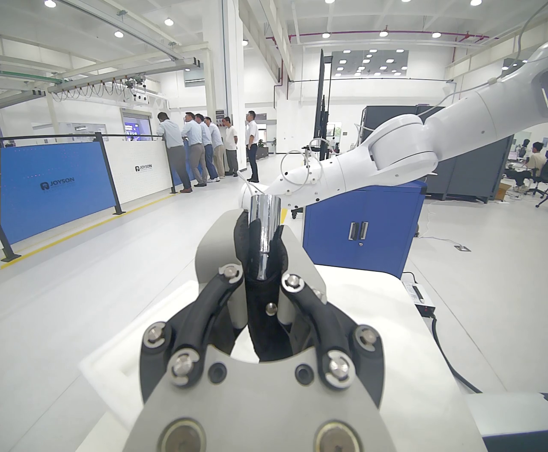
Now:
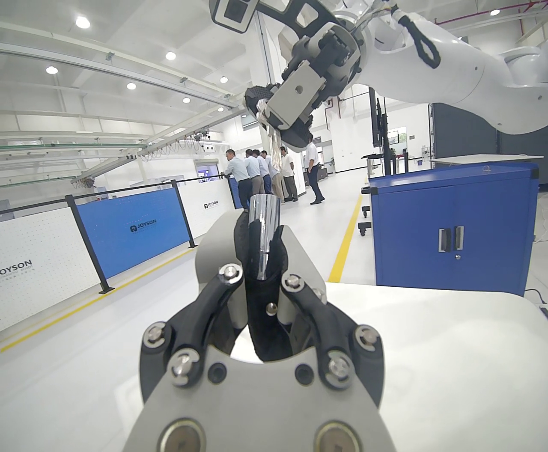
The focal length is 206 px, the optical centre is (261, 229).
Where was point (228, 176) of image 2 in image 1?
[163, 138]
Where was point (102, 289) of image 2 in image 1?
[6, 257]
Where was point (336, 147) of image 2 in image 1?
[279, 127]
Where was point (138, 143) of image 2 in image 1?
[49, 76]
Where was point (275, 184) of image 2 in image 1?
[217, 155]
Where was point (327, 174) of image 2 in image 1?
[268, 153]
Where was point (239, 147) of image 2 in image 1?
[178, 104]
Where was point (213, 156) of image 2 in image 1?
[146, 108]
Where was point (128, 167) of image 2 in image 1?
[33, 104]
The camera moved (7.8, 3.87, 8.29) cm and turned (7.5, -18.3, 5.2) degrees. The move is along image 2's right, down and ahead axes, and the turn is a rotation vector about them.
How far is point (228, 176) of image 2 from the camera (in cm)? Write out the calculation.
In image 1: (163, 138)
Lens distortion: small
Without the rotation = (163, 138) rotated by (-7.5, 18.3, -5.2) degrees = (232, 181)
Parallax in y = 181 - 176 = 5 px, too small to triangulate
Estimated depth ≈ 435.9 cm
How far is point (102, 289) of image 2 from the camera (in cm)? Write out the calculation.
In image 1: (6, 257)
Lens distortion: too large to triangulate
Estimated depth ≈ 241.8 cm
